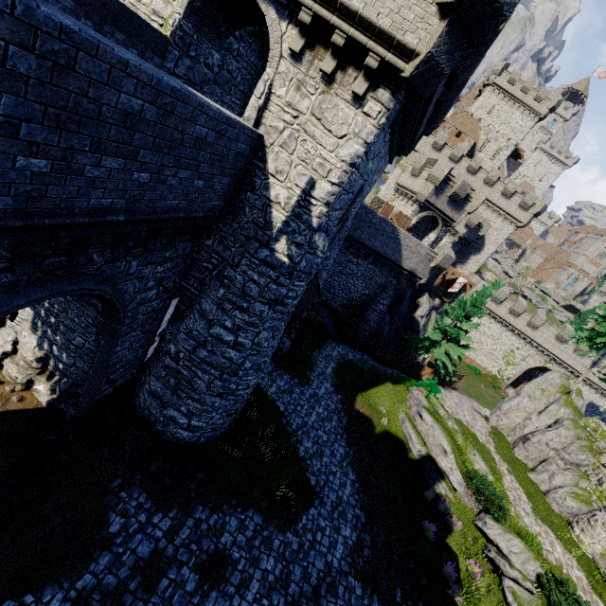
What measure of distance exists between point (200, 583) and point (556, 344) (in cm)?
5051

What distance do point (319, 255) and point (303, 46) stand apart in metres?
5.51

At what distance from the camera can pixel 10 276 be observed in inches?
205

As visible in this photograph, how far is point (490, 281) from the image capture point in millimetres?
71375

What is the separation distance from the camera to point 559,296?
73.9 metres

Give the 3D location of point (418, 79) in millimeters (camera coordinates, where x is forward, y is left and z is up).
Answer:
(7227, -2766, 5341)

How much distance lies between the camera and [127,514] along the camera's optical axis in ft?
30.5

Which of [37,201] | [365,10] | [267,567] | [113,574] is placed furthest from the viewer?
[267,567]

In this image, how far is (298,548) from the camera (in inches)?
441

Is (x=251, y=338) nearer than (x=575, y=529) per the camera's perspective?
Yes

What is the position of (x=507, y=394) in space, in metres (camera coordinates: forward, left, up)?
(45.41, -30.72, -13.69)

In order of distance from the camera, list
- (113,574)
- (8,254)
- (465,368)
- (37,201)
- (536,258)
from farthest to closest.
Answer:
(536,258), (465,368), (113,574), (8,254), (37,201)

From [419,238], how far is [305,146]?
27.8 meters

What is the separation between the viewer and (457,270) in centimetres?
4809

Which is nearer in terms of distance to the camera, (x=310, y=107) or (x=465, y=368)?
(x=310, y=107)

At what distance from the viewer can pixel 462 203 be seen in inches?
1169

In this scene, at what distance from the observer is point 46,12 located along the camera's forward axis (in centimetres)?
318

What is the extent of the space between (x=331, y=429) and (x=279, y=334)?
870cm

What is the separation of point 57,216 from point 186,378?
7.69 meters

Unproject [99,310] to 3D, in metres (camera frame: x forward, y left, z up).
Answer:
(9.00, 6.03, -0.21)

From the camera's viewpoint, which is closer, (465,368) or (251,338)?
(251,338)

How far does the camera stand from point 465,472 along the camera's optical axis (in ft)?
56.6

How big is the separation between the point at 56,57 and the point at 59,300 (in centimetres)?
809
